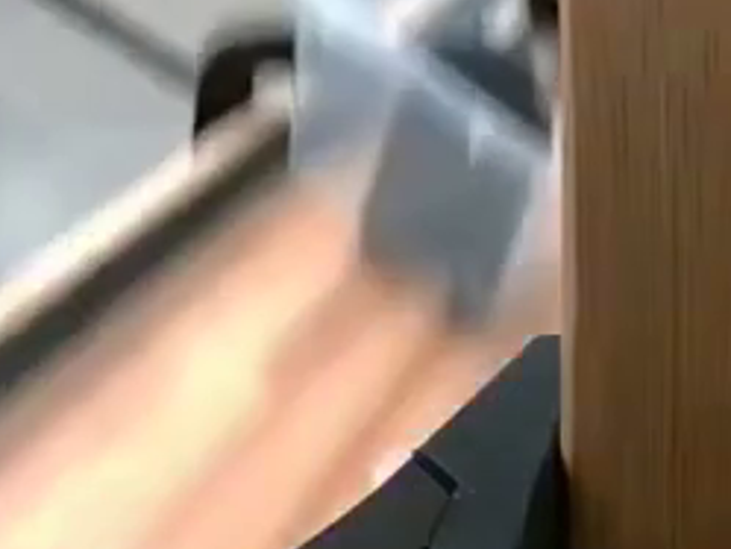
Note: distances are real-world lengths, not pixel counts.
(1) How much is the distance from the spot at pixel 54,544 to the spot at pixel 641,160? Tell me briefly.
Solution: Around 39.0 centimeters.
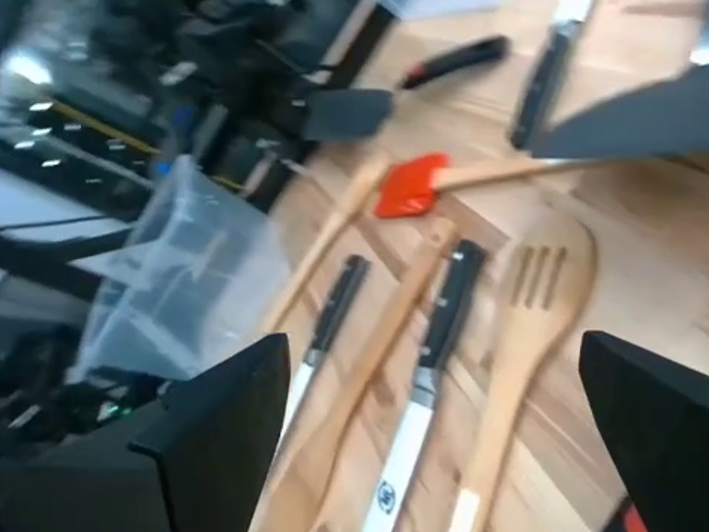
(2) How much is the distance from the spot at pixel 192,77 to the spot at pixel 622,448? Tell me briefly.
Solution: Around 53.5 centimeters.
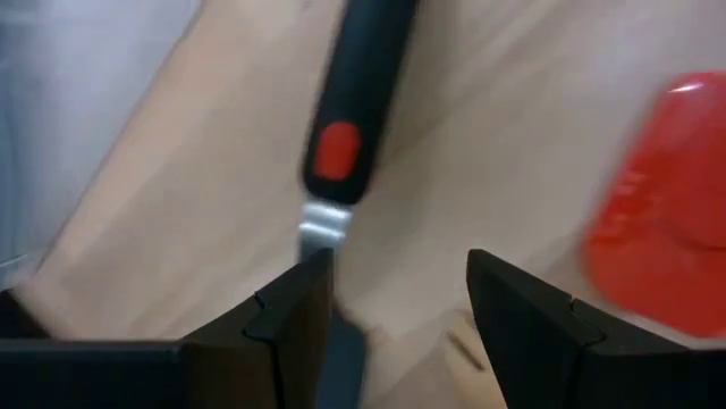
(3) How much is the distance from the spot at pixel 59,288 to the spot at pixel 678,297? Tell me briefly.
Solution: Around 30.4 centimeters.
